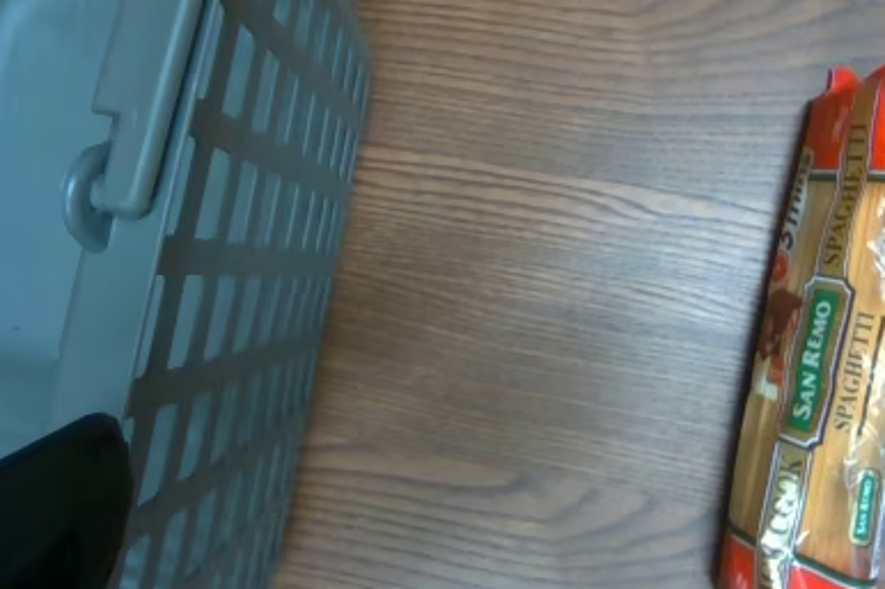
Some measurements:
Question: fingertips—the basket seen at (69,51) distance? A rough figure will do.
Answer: 0.44 m

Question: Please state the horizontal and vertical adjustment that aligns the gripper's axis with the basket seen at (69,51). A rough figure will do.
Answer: 0.26 m to the left; 0.04 m down

